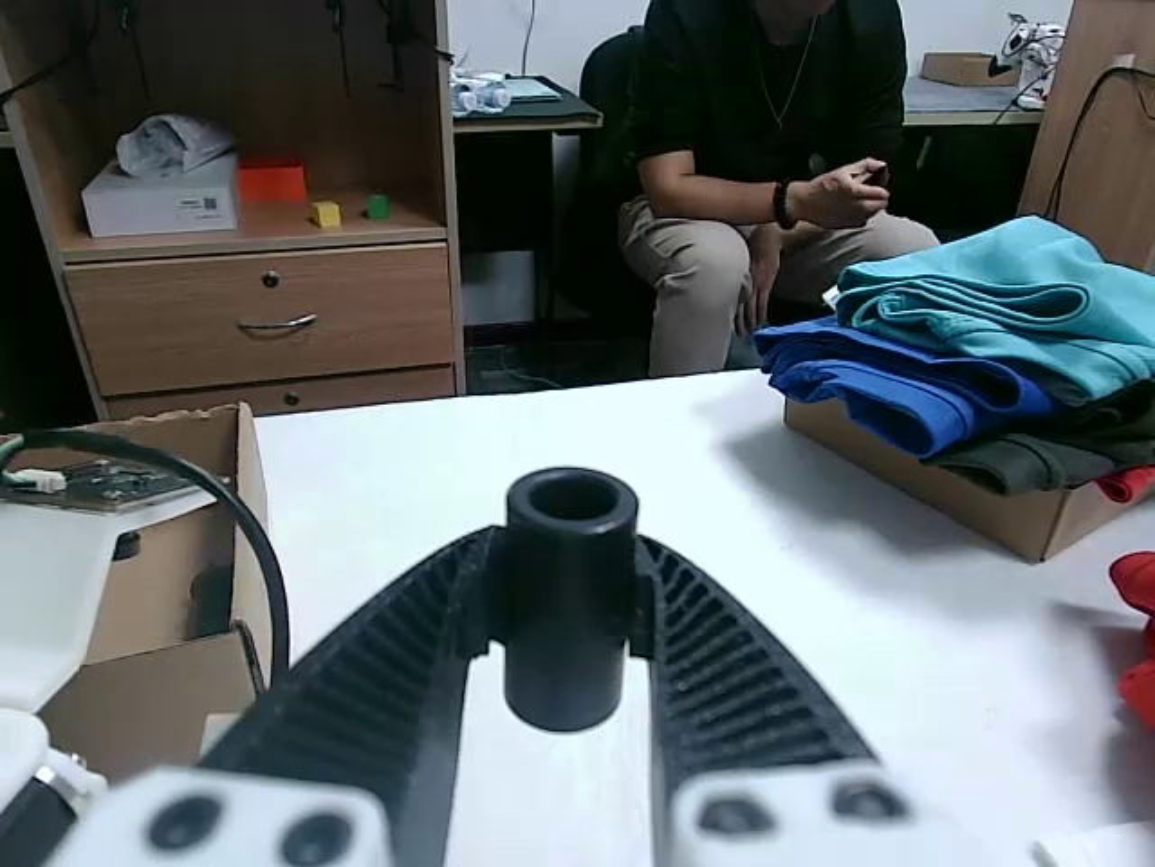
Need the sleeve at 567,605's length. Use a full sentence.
The longest side of the sleeve at 567,605 is approximately 4.3cm.
